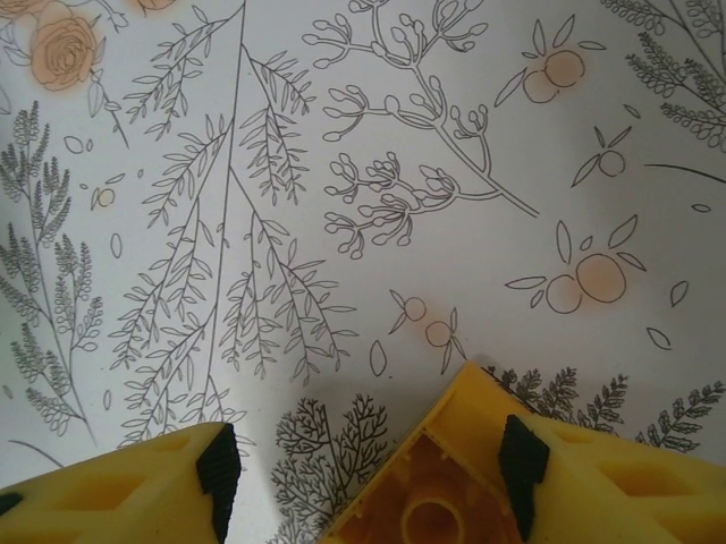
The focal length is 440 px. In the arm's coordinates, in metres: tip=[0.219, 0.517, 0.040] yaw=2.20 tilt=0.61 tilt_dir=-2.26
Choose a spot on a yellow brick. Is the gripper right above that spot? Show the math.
Yellow brick: pixel (425, 489)
Going straight down, the gripper lands at: (387, 419)
Gap right in the picture: about 0.012 m
Gap up in the picture: about -0.010 m
Picture right, in the arm's axes = (cos(yaw), sin(yaw)) = (cos(2.20), sin(2.20)) = (-0.589, 0.808)
Picture up, in the arm's axes = (-sin(yaw), cos(yaw)) = (-0.808, -0.589)
Move = gap right * picture right + gap up * picture up = 0.012 * (-0.589, 0.808) + (-0.010) * (-0.808, -0.589) = (0.001, 0.016) m
Goal = tip + move = (0.219, 0.517) + (0.001, 0.016) = (0.220, 0.533) m
Distance to move = sqrt(0.001^2 + 0.016^2) = 0.016 m
Lined up (within 0.02 m)? 0.016 < 0.02, so yes
